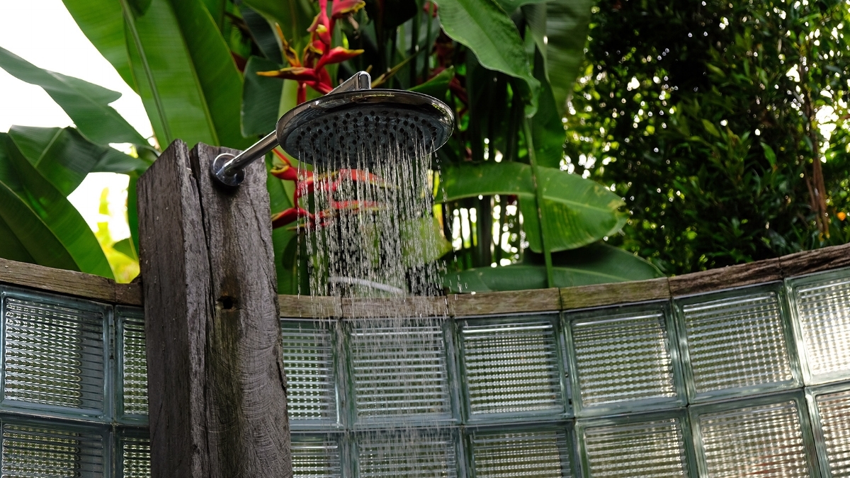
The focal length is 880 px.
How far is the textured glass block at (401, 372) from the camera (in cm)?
215.0
